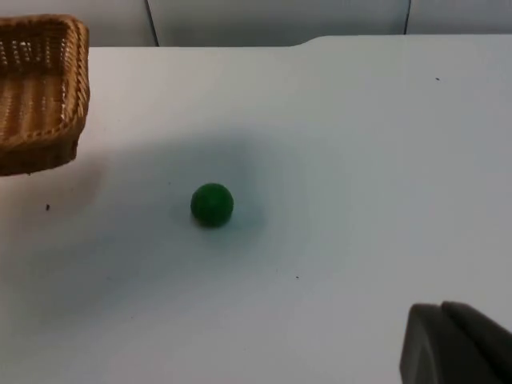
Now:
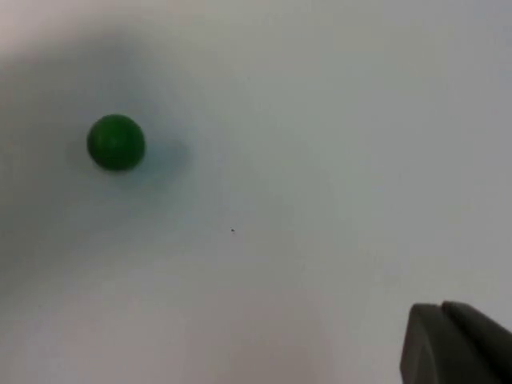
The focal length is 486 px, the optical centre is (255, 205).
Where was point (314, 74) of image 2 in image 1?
[366, 176]
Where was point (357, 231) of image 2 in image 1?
[401, 286]
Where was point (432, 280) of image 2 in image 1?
hidden
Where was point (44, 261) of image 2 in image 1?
[139, 283]
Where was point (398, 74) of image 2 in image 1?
[434, 182]
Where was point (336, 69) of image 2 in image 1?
[384, 175]
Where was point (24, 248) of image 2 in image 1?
[124, 272]
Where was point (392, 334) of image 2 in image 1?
hidden
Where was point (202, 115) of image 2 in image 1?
[277, 195]
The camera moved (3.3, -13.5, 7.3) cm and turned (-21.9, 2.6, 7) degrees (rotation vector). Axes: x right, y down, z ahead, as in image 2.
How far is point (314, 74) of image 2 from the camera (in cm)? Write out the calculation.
Same point in image 1: (366, 176)
Lens distortion: small
Without the rotation = (366, 176) rotated by (21.9, -2.6, -7) degrees = (337, -37)
Parallax in y = -37 - 74 = -111 px
Pixels from centre = -37 - 205 = -242 px
Depth = (focal length · move down - pixels from centre · move ahead) / parallax = (486 · (-13.5) - (-242) · 7.3) / (-111) = (-6561 - (-1766.6)) / (-111) = -4794.4 / (-111) = 43.2 cm
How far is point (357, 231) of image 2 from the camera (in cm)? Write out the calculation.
Same point in image 1: (401, 286)
Lens distortion: small
Without the rotation = (401, 286) rotated by (21.9, -2.6, -7) degrees = (377, 81)
Parallax in y = 81 - 231 = -150 px
Pixels from centre = 81 - 205 = -124 px
Depth = (focal length · move down - pixels from centre · move ahead) / parallax = (486 · (-13.5) - (-124) · 7.3) / (-150) = (-6561 - (-905.2)) / (-150) = -5655.8 / (-150) = 37.7 cm
